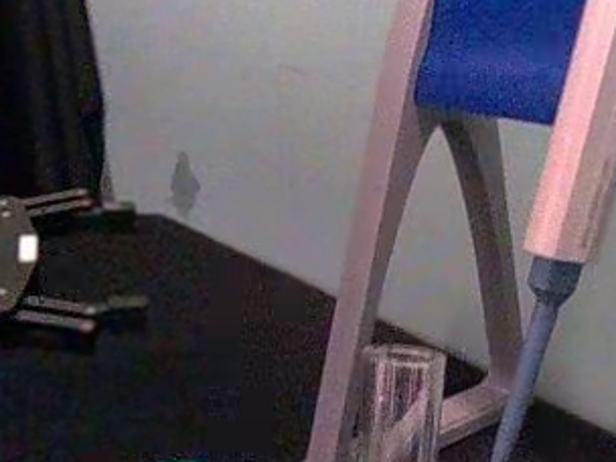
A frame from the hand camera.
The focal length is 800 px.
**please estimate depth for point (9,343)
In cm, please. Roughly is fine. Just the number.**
38

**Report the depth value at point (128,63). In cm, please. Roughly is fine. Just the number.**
93

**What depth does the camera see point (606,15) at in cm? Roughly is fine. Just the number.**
26

